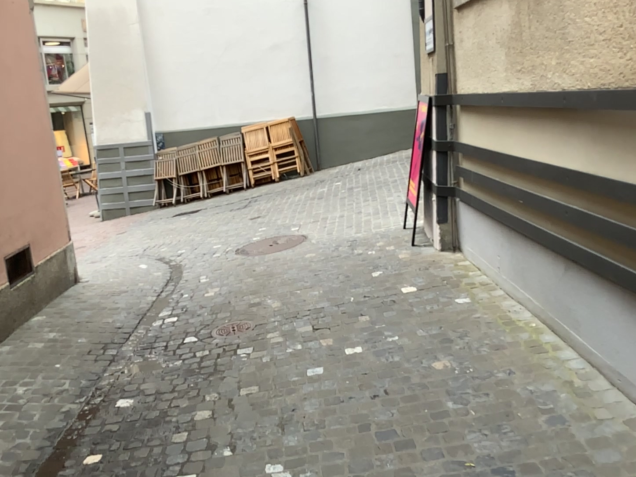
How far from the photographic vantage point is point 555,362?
3.47 metres

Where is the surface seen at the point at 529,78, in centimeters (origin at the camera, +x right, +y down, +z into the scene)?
(114, -86, 382)

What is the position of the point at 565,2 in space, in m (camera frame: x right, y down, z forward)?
(1.14, -1.09, 3.26)

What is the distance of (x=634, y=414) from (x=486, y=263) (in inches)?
83.4

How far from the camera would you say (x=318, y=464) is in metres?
2.90

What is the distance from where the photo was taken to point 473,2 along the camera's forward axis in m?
4.62

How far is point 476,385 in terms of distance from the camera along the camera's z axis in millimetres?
3354

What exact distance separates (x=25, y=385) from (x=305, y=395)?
1739mm

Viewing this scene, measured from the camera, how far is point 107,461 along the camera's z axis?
10.4 feet

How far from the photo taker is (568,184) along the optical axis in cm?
343

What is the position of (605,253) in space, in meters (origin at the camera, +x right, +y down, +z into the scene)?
(1.25, 0.06, 3.11)

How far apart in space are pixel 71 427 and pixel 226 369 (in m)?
0.93

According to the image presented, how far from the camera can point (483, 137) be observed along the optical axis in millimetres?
4712

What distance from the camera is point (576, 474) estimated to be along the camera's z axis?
2.57 m

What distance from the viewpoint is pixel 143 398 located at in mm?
3830

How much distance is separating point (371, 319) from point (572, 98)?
189cm

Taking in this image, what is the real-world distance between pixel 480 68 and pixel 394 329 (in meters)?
1.80
